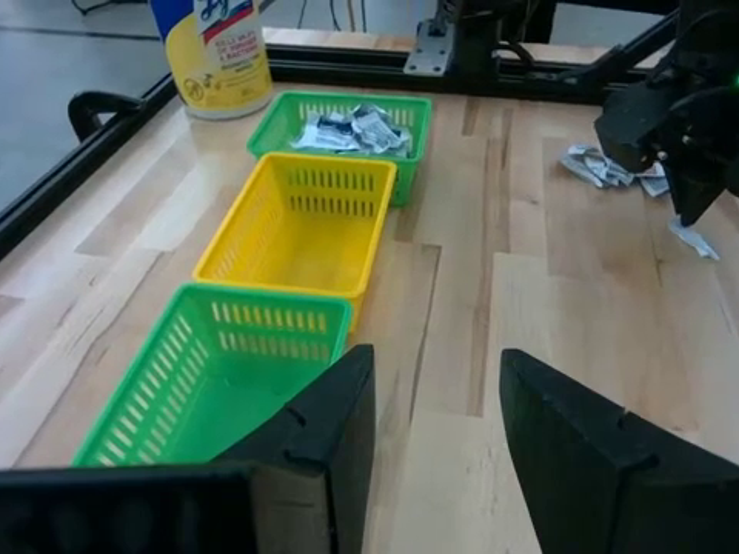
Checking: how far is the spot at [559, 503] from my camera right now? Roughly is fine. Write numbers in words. eight centimetres
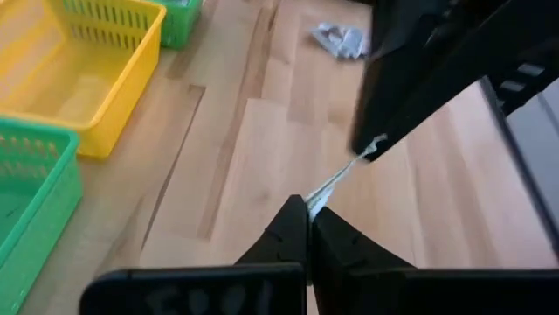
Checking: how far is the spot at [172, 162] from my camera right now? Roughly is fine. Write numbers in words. twenty-four centimetres
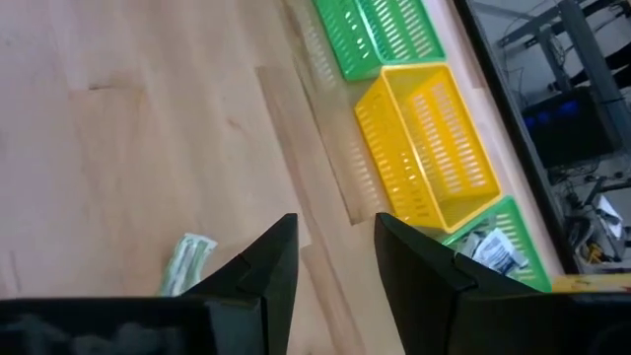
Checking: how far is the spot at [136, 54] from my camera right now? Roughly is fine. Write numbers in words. twenty-two centimetres
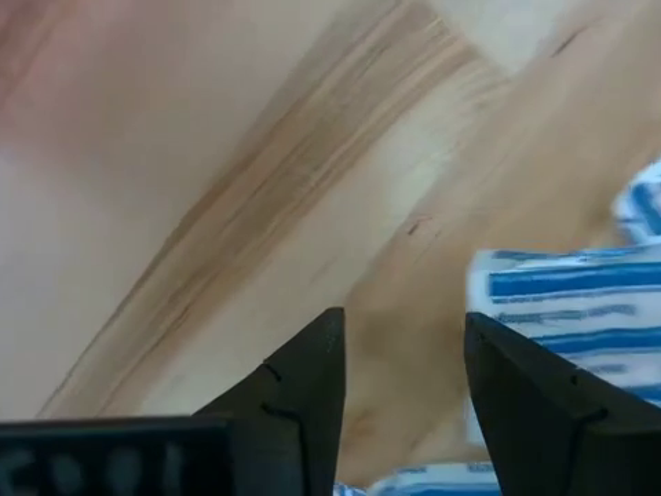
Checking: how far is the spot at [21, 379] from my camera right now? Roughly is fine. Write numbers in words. twelve centimetres
